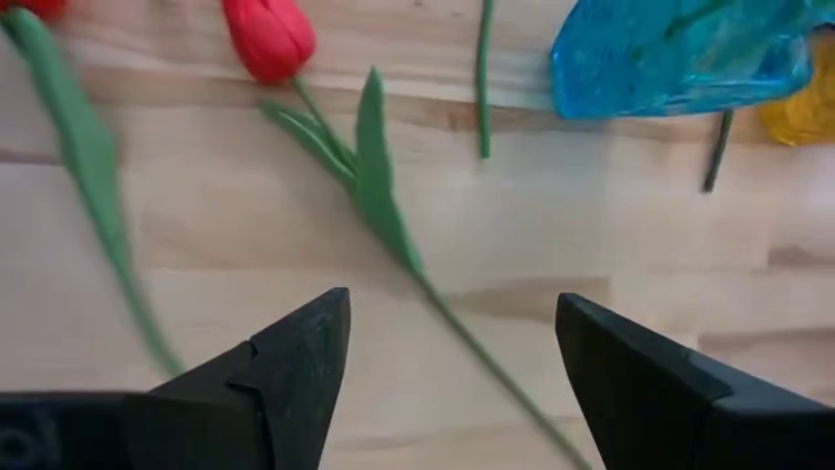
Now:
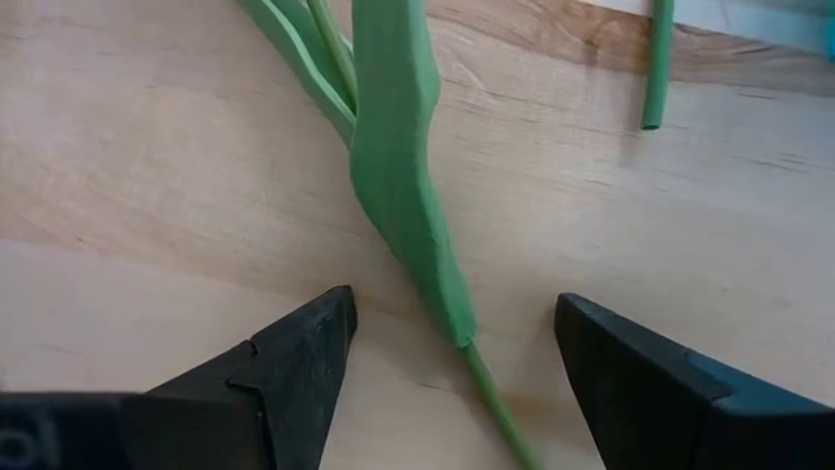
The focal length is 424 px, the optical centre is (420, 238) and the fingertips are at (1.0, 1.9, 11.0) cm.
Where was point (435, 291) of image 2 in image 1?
[404, 254]
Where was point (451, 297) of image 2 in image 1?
[412, 254]
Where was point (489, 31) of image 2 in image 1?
[403, 120]
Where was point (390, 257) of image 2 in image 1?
[377, 242]
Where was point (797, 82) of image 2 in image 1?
[546, 125]
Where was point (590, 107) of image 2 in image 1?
[457, 150]
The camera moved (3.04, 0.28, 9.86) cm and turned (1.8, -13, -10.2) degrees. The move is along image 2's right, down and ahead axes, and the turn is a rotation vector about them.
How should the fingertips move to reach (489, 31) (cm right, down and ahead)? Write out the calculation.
In image 1: (403, 120)
Lens distortion: small
With the camera's turn undone = (403, 120) rotated by (-1.8, 13, 10.2) degrees = (520, 139)
Parallax in y = 139 − 31 = 108 px
Pixels from centre = 139 − 238 = -99 px
Depth = (focal length × move down − pixels from centre × move ahead) ÷ parallax = (424 × 0.28 − (-99) × 9.86) ÷ 108 = (118.72 − (-976.14)) ÷ 108 = 1094.86 ÷ 108 = 10.1 cm
Right of the camera = (x − centre x) × depth ÷ focal length = (489 − 420) × 10.1 ÷ 424 = 1.6 cm
Down from the camera = (y − centre y) × depth ÷ focal length = (31 − 238) × 10.1 ÷ 424 = -4.9 cm
Offset = (right, down, depth) − fingertips = (1.6, -4.9, 10.1) − (1.0, 1.9, 11.0) = (0.6, -6.8, -0.9) cm
Would the fingertips close on that exact spot? no
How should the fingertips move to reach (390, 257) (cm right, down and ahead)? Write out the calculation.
In image 1: (377, 242)
Lens distortion: small
With the camera's turn undone = (377, 242) rotated by (-1.8, 13, 10.2) degrees = (472, 256)
Parallax in x = 472 − 390 = 82 px
Pixels from centre = 472 − 420 = 52 px
Depth = (focal length × move right − pixels from centre × move ahead) ÷ parallax = (424 × 3.04 − 52 × 9.86) ÷ 82 = (1288.96 − 512.72) ÷ 82 = 776.24 ÷ 82 = 9.5 cm
Right of the camera = (x − centre x) × depth ÷ focal length = (390 − 420) × 9.5 ÷ 424 = -0.7 cm
Down from the camera = (y − centre y) × depth ÷ focal length = (257 − 238) × 9.5 ÷ 424 = 0.4 cm
Offset = (right, down, depth) − fingertips = (-0.7, 0.4, 9.5) − (1.0, 1.9, 11.0) = (-1.7, -1.5, -1.5) cm
Would the fingertips close on that exact spot? no
